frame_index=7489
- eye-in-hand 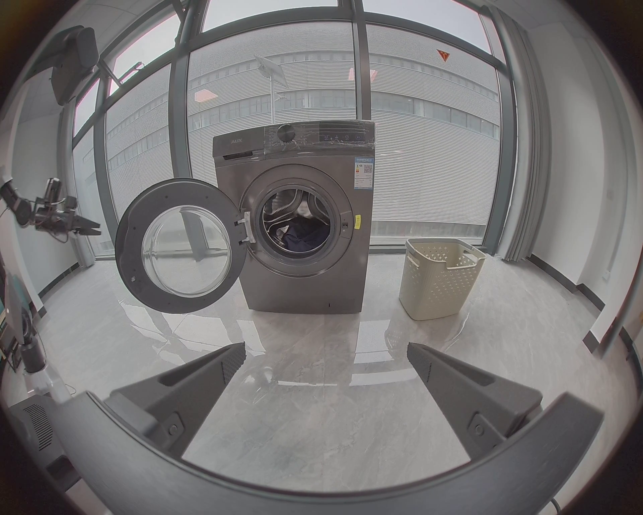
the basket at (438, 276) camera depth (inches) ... 25.5
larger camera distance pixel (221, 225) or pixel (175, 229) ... pixel (221, 225)
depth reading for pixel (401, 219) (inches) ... 56.0
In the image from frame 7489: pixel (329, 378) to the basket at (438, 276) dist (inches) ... 23.6
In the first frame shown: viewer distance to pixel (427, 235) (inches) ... 59.6
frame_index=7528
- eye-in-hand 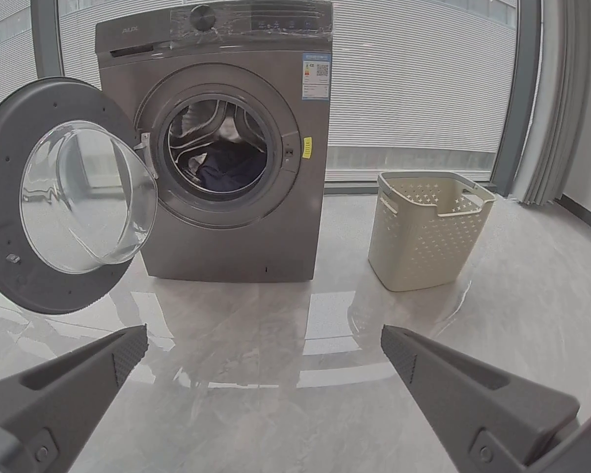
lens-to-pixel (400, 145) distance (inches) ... 58.4
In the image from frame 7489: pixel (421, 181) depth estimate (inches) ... 49.2
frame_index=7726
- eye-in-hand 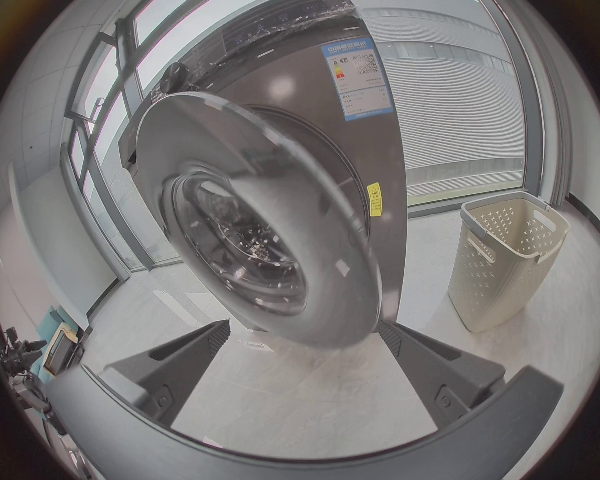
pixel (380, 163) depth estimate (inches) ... 7.9
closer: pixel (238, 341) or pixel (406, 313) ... pixel (406, 313)
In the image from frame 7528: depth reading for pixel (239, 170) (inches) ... 31.3
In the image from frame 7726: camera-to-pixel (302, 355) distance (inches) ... 19.7
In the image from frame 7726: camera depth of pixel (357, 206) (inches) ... 9.7
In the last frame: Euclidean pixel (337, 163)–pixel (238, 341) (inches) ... 30.2
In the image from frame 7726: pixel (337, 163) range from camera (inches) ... 8.5
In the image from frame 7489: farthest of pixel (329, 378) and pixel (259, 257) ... pixel (259, 257)
